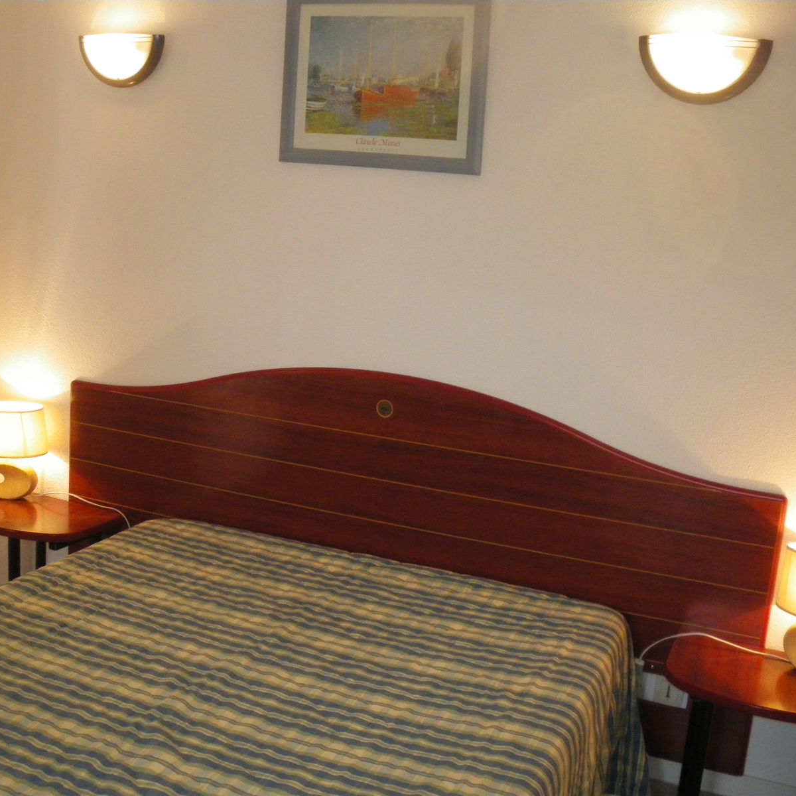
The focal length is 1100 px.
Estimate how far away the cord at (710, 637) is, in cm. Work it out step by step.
Edges: (635, 661), (787, 658)
True span ≈ 38.2 cm
Apparent span = sqrt((787 - 635)^2 + (661 - 658)^2) = 152 px
Depth = focal length * true span / apparent span = 1100 * 38.2 / 152 = 276.4 cm
